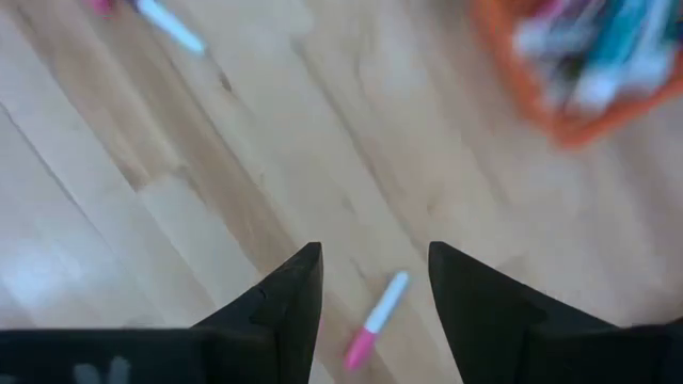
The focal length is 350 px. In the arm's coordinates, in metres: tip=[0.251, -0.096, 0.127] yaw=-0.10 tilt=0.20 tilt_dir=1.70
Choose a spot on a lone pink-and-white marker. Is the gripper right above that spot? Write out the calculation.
Lone pink-and-white marker: at (375, 319)
Where the gripper would land: (366, 187)
Gap right in the picture ~ 0.007 m
Gap up in the picture ~ -0.099 m
Picture right, in the arm's axes = (cos(yaw), sin(yaw)) = (cos(-0.10), sin(-0.10)) = (0.995, -0.100)
Picture up, in the arm's axes = (-sin(yaw), cos(yaw)) = (0.100, 0.995)
Move = gap right * picture right + gap up * picture up = 0.007 * (0.995, -0.100) + (-0.099) * (0.100, 0.995) = (-0.003, -0.099) m
Goal = tip + move = (0.251, -0.096) + (-0.003, -0.099) = (0.248, -0.195) m
Distance to move = sqrt((-0.003)**2 + (-0.099)**2) = 0.099 m
Lined up (within 0.02 m)? 0.099 >= 0.02, so no
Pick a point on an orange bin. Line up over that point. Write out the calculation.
Orange bin: at (555, 122)
Where the gripper would land: (366, 187)
Gap right in the picture ~ 0.101 m
Gap up in the picture ~ 0.044 m
Picture right, in the arm's axes = (cos(yaw), sin(yaw)) = (cos(-0.10), sin(-0.10)) = (0.995, -0.100)
Picture up, in the arm's axes = (-sin(yaw), cos(yaw)) = (0.100, 0.995)
Move = gap right * picture right + gap up * picture up = 0.101 * (0.995, -0.100) + 0.044 * (0.100, 0.995) = (0.105, 0.034) m
Goal = tip + move = (0.251, -0.096) + (0.105, 0.034) = (0.356, -0.062) m
Distance to move = sqrt(0.105**2 + 0.034**2) = 0.110 m
Already lined up (within 0.02 m)? 0.110 >= 0.02, so no
